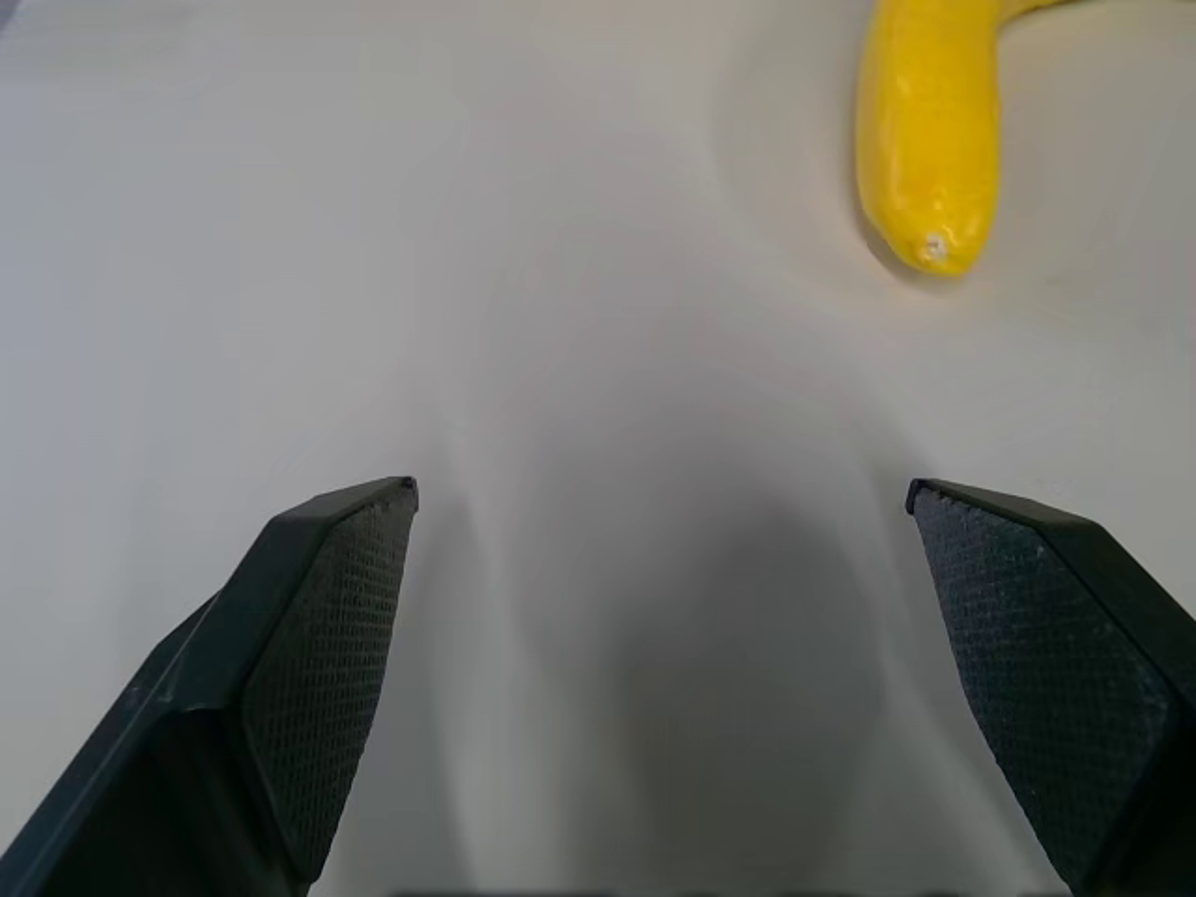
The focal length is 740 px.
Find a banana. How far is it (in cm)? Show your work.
Location: (927, 103)
Opposite edges: (859, 90), (999, 137)
Size in the image = sqrt((999 - 859)**2 + (137 - 90)**2) = 148 px
True size ~ 2.9 cm
Distance from the camera = focal length * true size / size in the image = 740 * 2.9 / 148 = 14.5 cm
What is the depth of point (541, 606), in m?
0.112
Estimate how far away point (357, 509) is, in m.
0.082
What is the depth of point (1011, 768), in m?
0.075
